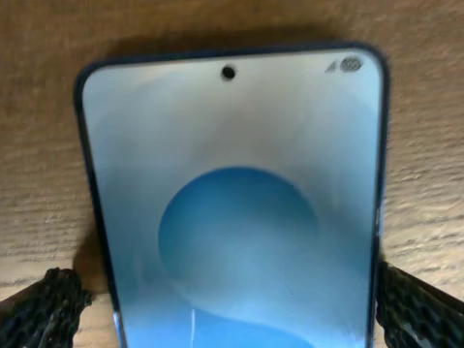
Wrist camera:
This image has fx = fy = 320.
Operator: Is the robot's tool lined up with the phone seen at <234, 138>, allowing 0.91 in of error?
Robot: No.
